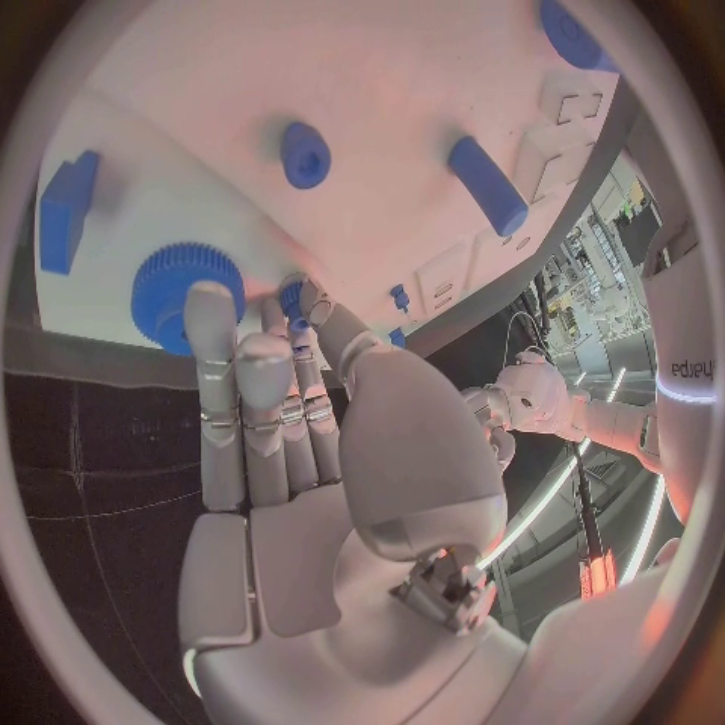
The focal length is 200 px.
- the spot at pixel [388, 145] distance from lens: 59 millimetres
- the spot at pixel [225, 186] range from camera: 56 millimetres
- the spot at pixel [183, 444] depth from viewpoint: 481 millimetres
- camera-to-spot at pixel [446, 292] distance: 225 millimetres
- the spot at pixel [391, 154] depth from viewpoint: 62 millimetres
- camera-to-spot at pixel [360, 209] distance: 81 millimetres
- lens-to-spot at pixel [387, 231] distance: 101 millimetres
